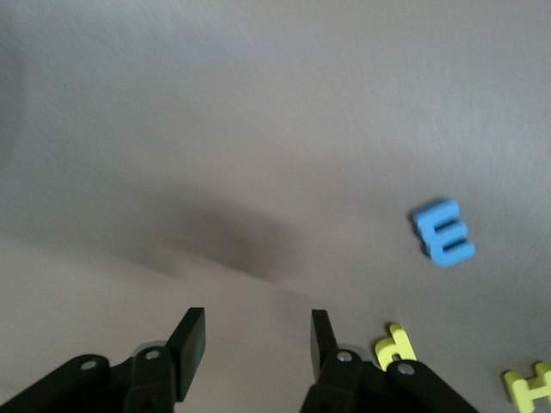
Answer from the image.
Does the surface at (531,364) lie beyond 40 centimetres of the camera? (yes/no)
no
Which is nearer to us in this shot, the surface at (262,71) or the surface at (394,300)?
the surface at (262,71)
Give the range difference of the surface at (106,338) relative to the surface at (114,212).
approx. 3.1 centimetres
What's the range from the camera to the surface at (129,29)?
approx. 16.7 centimetres
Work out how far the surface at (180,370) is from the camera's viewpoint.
approx. 12.2 centimetres
